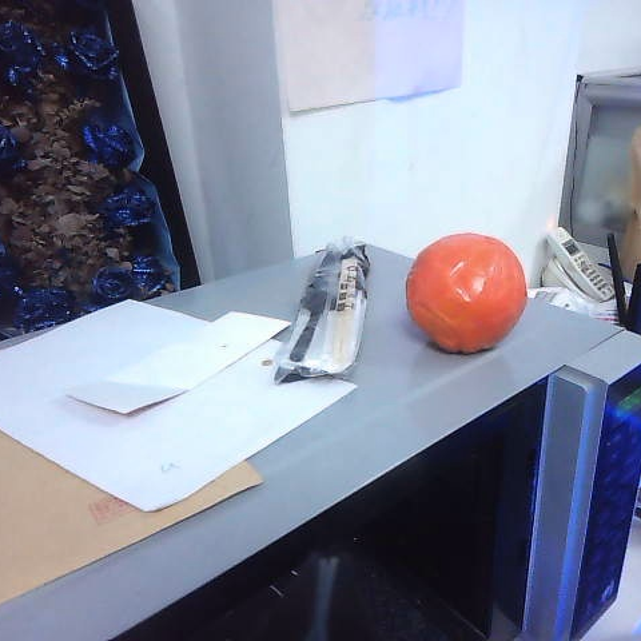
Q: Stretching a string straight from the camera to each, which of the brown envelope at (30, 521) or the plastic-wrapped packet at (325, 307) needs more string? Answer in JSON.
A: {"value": "the plastic-wrapped packet"}
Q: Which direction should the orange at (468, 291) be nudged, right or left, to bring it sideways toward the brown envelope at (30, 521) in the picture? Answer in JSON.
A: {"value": "left"}
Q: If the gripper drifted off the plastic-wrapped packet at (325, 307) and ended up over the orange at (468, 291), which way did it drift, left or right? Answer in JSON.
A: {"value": "right"}
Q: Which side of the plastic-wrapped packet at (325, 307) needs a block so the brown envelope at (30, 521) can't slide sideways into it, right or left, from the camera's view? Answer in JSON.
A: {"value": "left"}
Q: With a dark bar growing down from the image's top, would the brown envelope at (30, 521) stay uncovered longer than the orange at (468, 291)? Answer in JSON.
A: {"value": "yes"}
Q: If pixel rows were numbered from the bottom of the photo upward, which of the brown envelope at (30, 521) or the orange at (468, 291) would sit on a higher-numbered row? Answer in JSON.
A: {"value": "the orange"}
